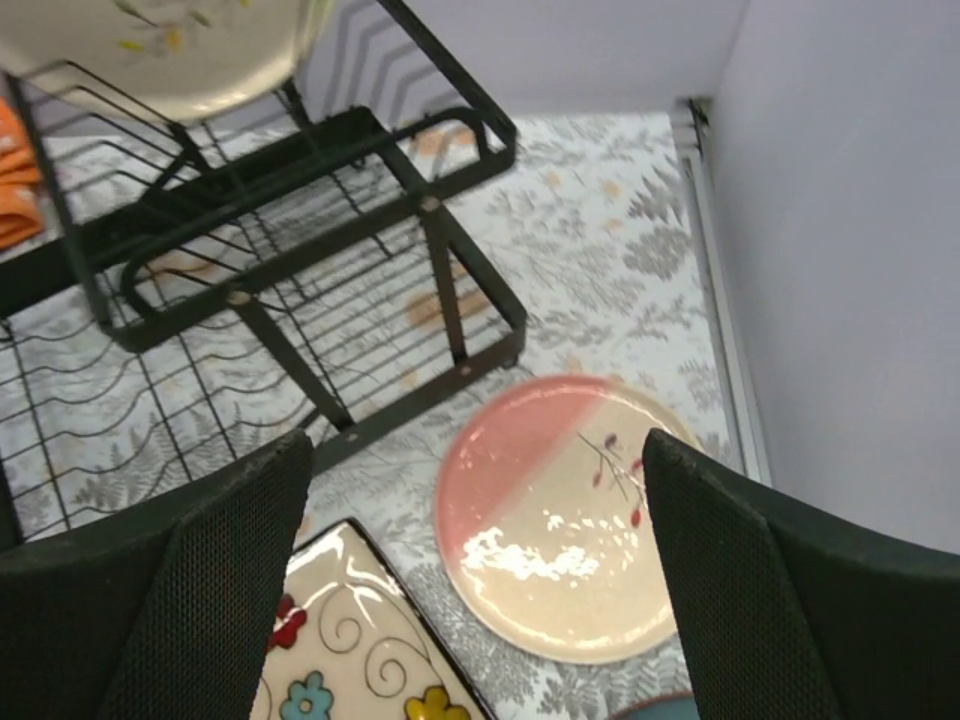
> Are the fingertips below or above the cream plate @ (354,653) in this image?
above
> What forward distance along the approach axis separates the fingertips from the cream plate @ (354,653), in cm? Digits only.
2.5
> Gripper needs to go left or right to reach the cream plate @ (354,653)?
left
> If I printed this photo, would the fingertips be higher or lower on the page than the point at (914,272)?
lower
